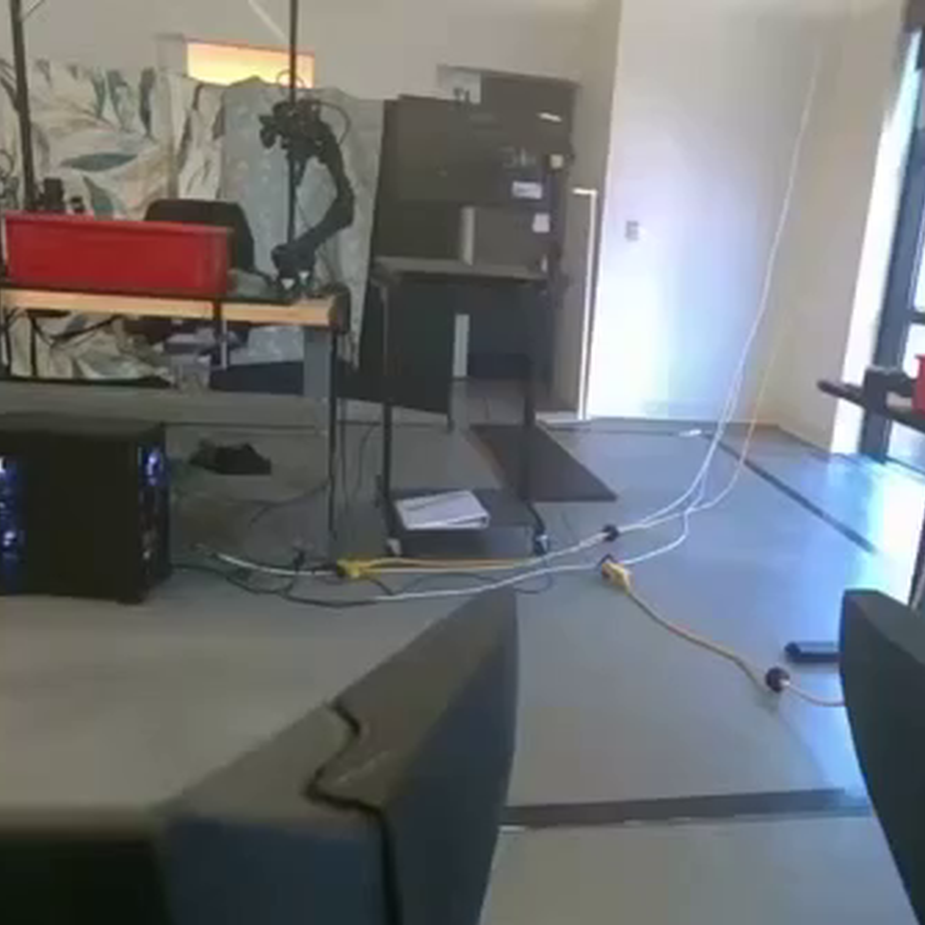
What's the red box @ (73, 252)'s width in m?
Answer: Around 0.19 m.
